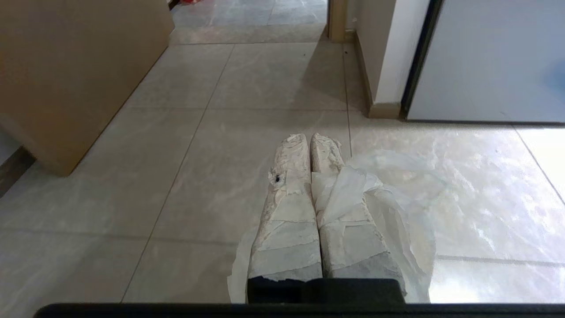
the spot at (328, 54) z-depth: 151.1 cm
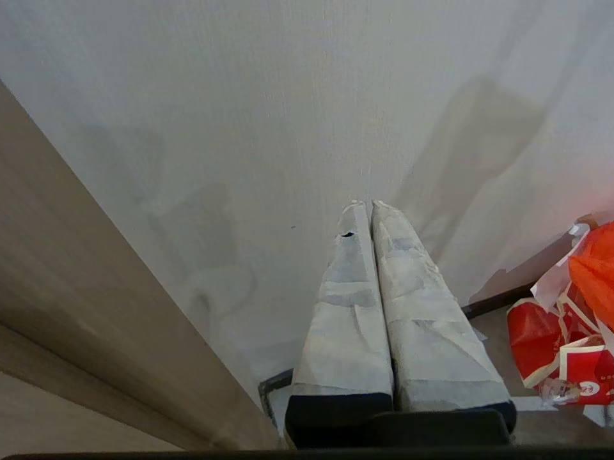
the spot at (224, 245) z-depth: 39.1 cm
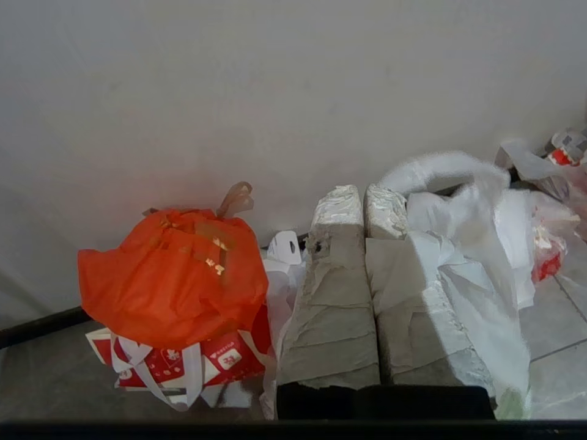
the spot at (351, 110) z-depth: 58.9 cm
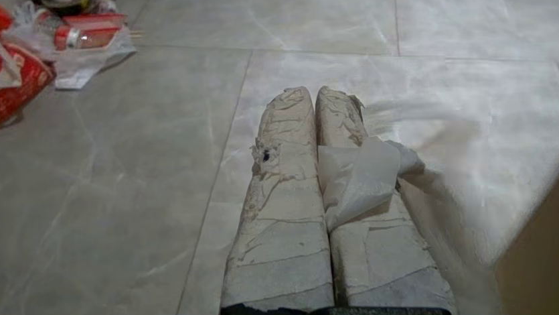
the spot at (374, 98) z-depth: 107.6 cm
